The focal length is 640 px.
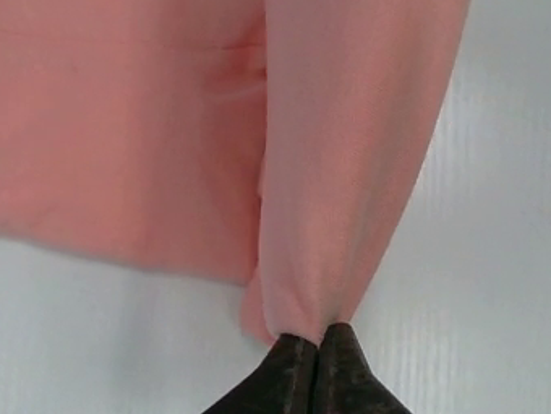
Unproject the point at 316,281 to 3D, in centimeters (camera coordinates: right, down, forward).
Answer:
(0.9, 1.6, 13.7)

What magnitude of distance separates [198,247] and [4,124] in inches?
3.58

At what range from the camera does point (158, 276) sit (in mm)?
279

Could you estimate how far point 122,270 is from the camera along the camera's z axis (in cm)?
27.8

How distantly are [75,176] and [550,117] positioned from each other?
221 mm

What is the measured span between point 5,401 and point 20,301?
4.2 centimetres

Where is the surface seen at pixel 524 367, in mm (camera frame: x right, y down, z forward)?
(120, 77, 290)

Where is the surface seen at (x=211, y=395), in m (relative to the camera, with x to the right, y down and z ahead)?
(-0.028, 0.082, 0.275)

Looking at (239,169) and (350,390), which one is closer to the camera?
(350,390)

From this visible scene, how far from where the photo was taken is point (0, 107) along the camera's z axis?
0.889 ft

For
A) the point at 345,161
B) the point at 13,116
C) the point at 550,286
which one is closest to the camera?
the point at 345,161

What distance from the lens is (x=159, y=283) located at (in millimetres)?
278

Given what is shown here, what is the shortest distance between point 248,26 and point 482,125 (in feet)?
0.386

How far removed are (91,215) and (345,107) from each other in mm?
161

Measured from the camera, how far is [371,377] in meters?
0.102

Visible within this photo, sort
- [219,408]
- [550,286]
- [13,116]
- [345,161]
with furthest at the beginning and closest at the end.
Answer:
[550,286], [13,116], [345,161], [219,408]

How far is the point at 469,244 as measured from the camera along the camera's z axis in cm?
29.3

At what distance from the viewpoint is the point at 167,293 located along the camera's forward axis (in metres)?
0.278

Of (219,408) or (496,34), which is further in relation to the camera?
(496,34)

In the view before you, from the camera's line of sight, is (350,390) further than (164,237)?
No

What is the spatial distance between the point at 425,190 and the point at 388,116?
0.502ft

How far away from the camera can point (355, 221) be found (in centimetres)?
14.3

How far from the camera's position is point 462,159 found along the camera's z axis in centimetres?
29.7
